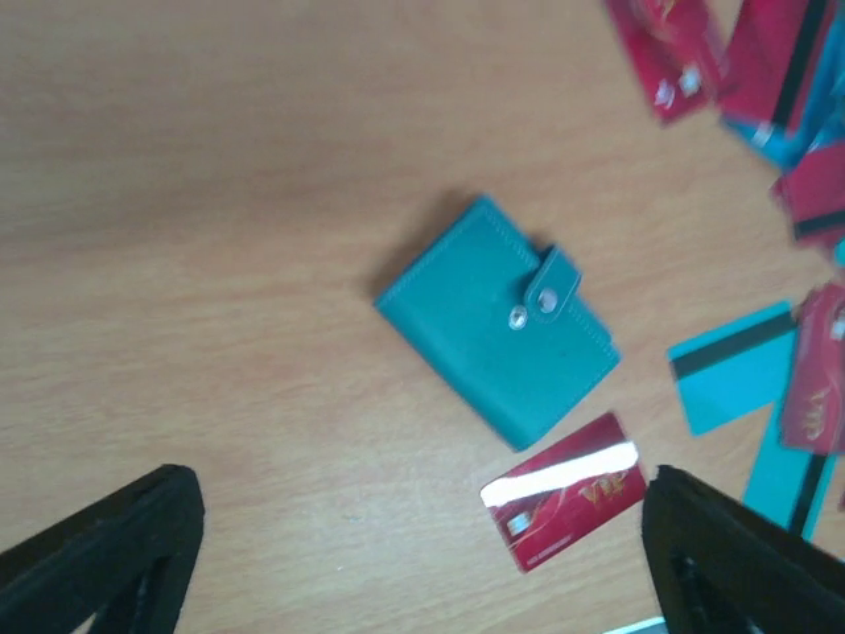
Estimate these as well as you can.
(1) What is the maximum extent of the red plastic VIP card seen at column 578, row 482 (meters)? Roughly is fine.
Solution: 0.09 metres.
(2) camera to the red plastic VIP card seen at column 578, row 482 distance pls
[meters] Roughly is fine.
Solution: 0.28 metres.
